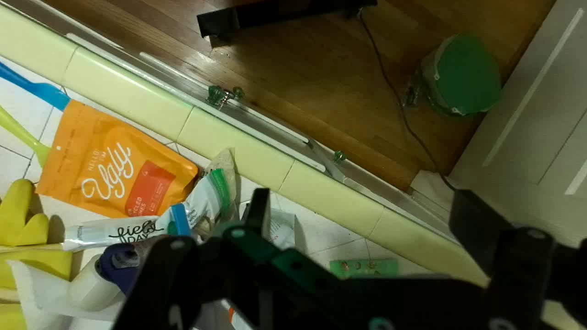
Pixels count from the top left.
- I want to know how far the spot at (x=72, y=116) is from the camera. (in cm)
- Close to 42.4 cm.
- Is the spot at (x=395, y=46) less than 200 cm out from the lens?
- yes
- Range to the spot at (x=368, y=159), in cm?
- I'd estimate 147.3 cm.
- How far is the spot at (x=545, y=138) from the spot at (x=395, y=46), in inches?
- That's roughly 25.0 in.
